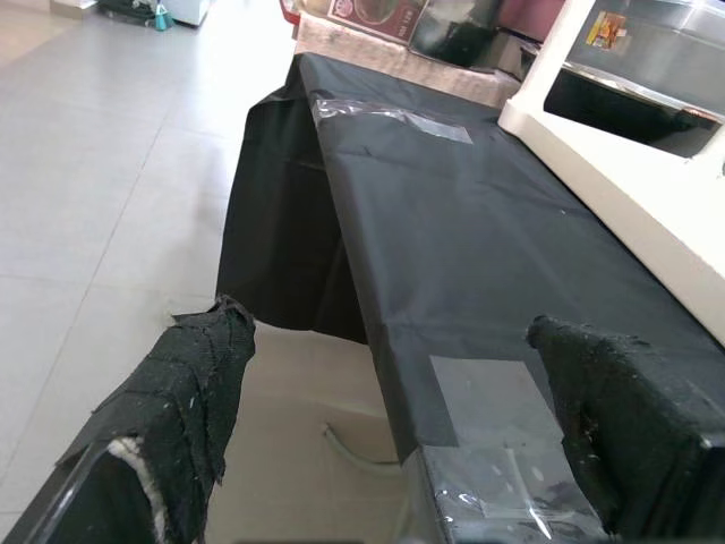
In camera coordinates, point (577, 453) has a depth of 0.08m.
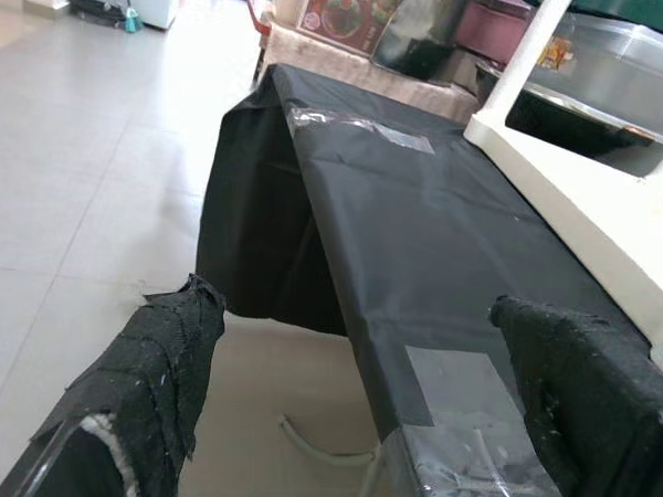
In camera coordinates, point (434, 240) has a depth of 0.35m.
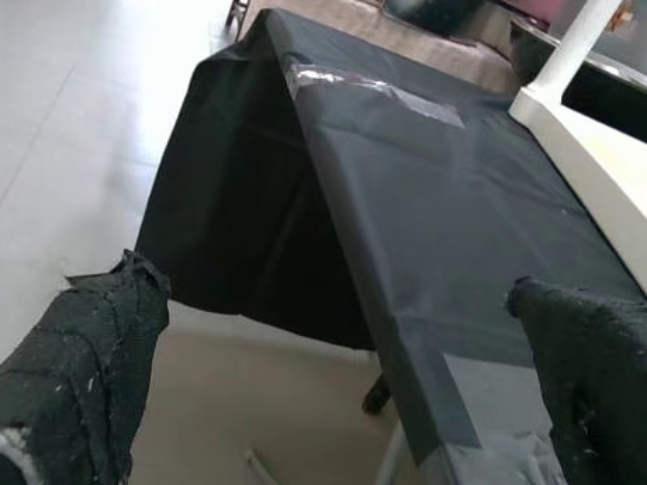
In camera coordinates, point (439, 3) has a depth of 1.07m.
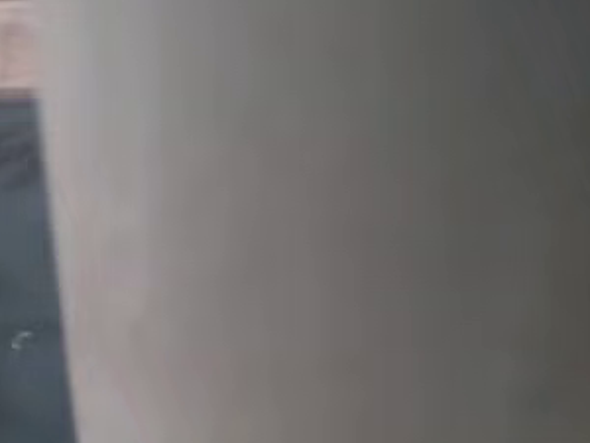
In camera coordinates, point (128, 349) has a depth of 0.05m.
